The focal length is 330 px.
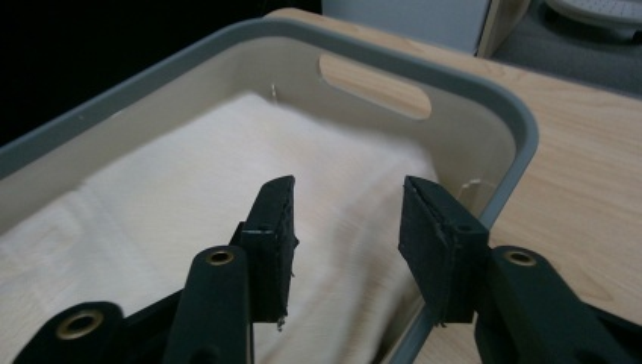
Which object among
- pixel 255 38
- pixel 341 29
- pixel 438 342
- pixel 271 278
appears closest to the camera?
pixel 271 278

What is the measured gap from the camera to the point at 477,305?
0.072 metres

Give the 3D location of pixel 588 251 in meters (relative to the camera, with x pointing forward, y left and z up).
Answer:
(0.188, -0.154, -0.040)

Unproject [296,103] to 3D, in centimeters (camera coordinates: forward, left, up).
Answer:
(25.2, 1.9, 5.9)

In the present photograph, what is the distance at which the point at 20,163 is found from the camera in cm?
16.0

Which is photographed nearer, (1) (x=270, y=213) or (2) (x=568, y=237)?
(1) (x=270, y=213)

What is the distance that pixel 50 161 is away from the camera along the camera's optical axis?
16.9 cm

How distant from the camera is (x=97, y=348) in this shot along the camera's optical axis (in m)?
0.049

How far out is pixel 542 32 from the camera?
1.421 metres

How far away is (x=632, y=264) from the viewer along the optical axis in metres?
0.181

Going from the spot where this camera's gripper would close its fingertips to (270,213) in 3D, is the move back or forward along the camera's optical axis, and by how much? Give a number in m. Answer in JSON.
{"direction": "back", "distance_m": 0.033}

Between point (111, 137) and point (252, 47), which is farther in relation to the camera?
point (252, 47)

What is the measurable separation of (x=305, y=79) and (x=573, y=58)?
150.6cm

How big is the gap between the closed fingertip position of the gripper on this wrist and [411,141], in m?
0.104

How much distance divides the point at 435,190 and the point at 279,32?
0.174 meters

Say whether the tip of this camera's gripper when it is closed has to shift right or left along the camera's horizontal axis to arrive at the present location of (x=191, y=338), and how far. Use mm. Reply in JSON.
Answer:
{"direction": "left", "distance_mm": 27}

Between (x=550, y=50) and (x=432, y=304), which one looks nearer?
(x=432, y=304)

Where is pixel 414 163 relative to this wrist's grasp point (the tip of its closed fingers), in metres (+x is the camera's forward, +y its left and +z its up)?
(0.085, -0.047, 0.018)

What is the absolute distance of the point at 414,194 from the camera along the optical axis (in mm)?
92

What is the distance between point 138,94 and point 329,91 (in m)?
0.117

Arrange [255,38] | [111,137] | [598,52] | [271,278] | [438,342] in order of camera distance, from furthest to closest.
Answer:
[598,52]
[255,38]
[111,137]
[438,342]
[271,278]

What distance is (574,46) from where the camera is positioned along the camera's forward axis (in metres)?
1.331

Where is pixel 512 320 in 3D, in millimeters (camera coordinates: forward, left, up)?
(55, -32, -24)

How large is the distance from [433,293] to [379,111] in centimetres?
14.6

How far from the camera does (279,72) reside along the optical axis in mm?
239

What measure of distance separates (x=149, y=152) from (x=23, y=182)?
60 mm

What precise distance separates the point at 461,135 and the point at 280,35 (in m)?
0.133
